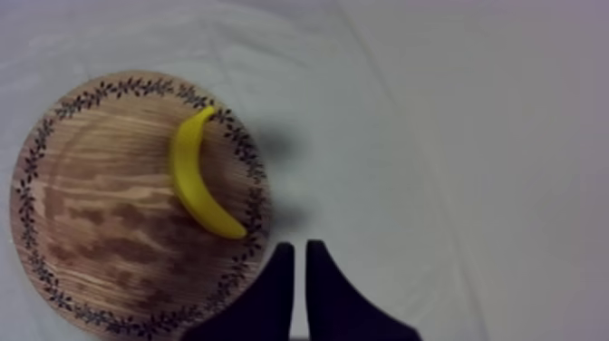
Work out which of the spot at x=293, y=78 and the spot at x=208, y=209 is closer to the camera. The spot at x=208, y=209
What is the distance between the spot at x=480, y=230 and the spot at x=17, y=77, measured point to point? 63.9 centimeters
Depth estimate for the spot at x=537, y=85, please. 31.5 centimeters
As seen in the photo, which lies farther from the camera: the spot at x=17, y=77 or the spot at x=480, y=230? The spot at x=480, y=230
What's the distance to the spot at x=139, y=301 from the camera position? 32.1 centimeters
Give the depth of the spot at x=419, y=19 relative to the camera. 39.7 centimeters
